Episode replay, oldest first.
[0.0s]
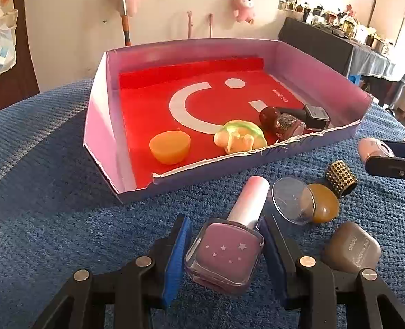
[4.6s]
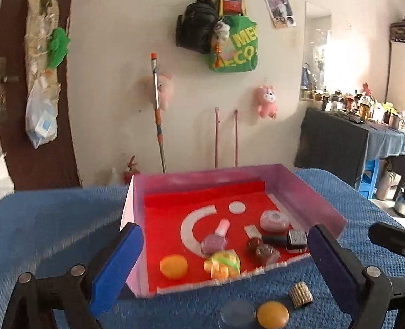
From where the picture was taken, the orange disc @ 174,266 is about 0.26m away.
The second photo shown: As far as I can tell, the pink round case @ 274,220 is 0.33m from the camera.
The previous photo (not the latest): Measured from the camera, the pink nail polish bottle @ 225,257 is 0.10m away.
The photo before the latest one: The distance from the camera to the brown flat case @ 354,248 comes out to 0.12m.
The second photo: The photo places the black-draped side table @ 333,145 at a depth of 1.30m.
